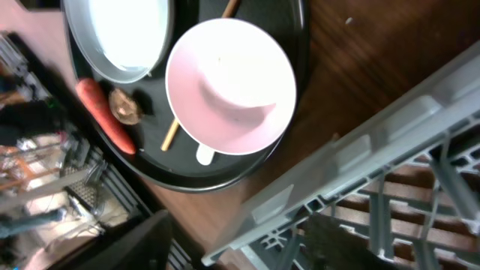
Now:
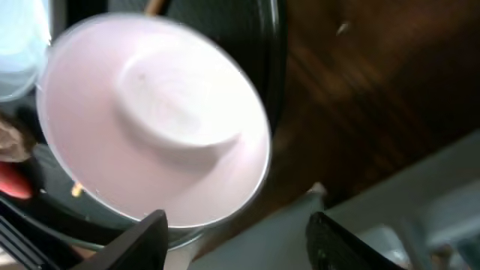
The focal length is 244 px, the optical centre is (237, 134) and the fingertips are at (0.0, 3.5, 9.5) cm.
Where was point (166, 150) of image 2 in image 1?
[228, 110]
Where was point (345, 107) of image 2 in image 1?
[352, 74]
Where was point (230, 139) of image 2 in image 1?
[271, 102]
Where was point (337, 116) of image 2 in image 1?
[346, 81]
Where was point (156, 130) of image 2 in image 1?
[222, 97]
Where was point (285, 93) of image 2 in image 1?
[310, 67]
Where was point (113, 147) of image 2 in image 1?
[197, 105]
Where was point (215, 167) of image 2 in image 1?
[263, 121]
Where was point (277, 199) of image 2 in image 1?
[306, 147]
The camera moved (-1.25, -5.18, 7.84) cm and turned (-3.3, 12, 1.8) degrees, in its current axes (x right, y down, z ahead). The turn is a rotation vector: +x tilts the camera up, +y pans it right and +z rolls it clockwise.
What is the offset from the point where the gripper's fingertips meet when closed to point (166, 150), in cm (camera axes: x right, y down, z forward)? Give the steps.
In image 1: (228, 110)
Lens distortion: small
With the camera's turn undone = (228, 110) rotated by (3.3, -12, -1.8) degrees = (174, 96)
Disparity in y = 96 - 150 = -54 px
Pixels from centre = 96 - 134 = -38 px
Depth = (focal length * move down - pixels from centre * move ahead) / disparity = (244 * (-5.18) - (-38) * 7.84) / (-54) = (-1263.92 - (-297.92)) / (-54) = -966 / (-54) = 17.9 cm
Right of the camera = (x - centre x) * depth / focal length = (166 - 237) * 17.9 / 244 = -5.2 cm
Down from the camera = (y - centre y) * depth / focal length = (150 - 134) * 17.9 / 244 = 1.2 cm
From the fingertips = (right, down, depth) - fingertips = (-5.2, 1.2, 17.9) - (0.0, 3.5, 9.5) = (-5.2, -2.3, 8.4) cm
Between the fingers? no
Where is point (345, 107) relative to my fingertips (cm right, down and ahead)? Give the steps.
In image 1: (352, 74)
Lens distortion: small
With the camera's turn undone = (352, 74) rotated by (3.3, -12, -1.8) degrees = (294, 61)
Disparity in x = 294 - 345 = -51 px
Pixels from centre = 294 - 237 = 57 px
Depth = (focal length * move right - pixels from centre * move ahead) / disparity = (244 * (-1.25) - 57 * 7.84) / (-51) = (-305 - 446.88) / (-51) = -751.88 / (-51) = 14.7 cm
Right of the camera = (x - centre x) * depth / focal length = (345 - 237) * 14.7 / 244 = 6.5 cm
Down from the camera = (y - centre y) * depth / focal length = (107 - 134) * 14.7 / 244 = -1.6 cm
From the fingertips = (right, down, depth) - fingertips = (6.5, -1.6, 14.7) - (0.0, 3.5, 9.5) = (6.5, -5.1, 5.2) cm
Between the fingers? no
